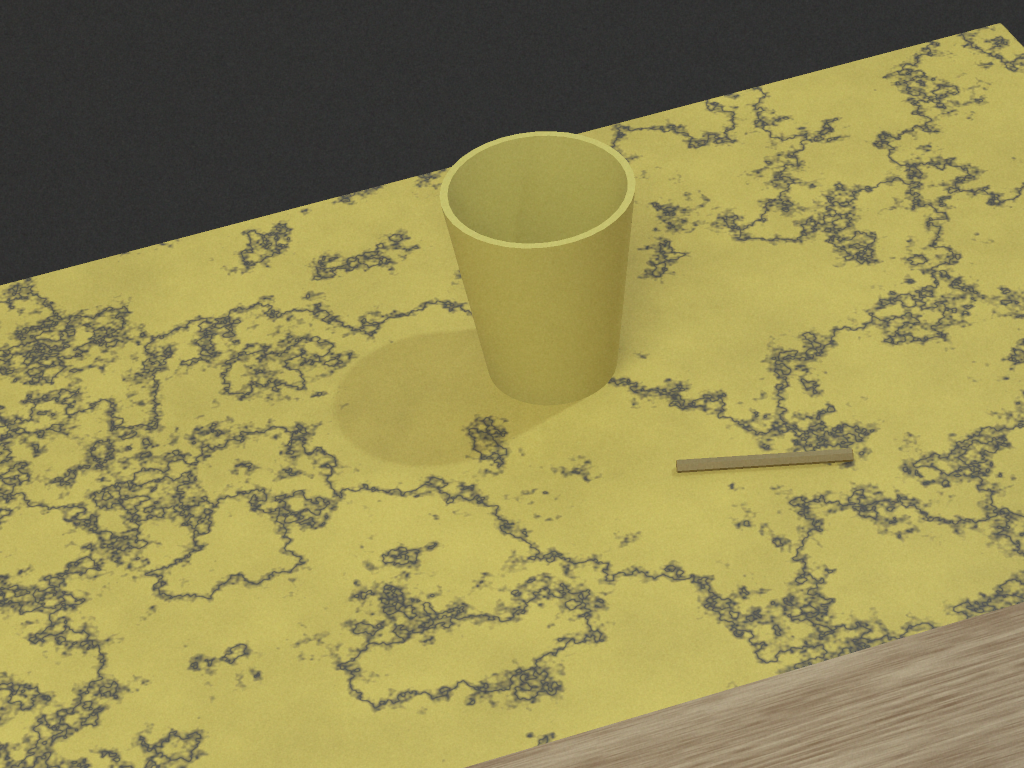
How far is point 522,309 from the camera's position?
0.954 m

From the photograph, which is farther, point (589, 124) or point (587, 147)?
point (589, 124)

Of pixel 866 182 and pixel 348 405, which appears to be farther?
pixel 866 182

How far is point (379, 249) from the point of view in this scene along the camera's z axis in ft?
3.543

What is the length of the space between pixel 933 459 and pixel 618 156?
0.168 metres

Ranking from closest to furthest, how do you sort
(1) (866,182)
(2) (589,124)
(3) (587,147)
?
(3) (587,147) < (1) (866,182) < (2) (589,124)

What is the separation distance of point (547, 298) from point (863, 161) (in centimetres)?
21.9

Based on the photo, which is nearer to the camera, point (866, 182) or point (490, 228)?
point (490, 228)

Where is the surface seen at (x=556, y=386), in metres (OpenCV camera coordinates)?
(0.018, 0.001, 0.985)

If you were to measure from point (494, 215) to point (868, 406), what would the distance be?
0.545 feet

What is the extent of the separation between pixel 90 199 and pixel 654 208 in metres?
1.725

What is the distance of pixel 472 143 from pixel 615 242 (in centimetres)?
181.8

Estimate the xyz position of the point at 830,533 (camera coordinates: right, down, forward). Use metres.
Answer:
(0.118, 0.056, 0.927)

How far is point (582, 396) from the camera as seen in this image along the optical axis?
0.994m

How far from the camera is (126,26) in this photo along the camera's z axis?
2.989 meters

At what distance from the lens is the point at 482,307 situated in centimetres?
96.7

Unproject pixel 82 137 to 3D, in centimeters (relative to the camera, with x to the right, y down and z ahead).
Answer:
(-48.6, -27.9, 281.8)

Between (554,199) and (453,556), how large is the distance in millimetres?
158

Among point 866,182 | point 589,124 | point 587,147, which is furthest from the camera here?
point 589,124

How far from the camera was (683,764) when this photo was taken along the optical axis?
84.7 centimetres

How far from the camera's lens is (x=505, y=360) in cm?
98.2

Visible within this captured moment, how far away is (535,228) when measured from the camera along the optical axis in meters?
1.005

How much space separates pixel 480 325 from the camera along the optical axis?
98.0cm
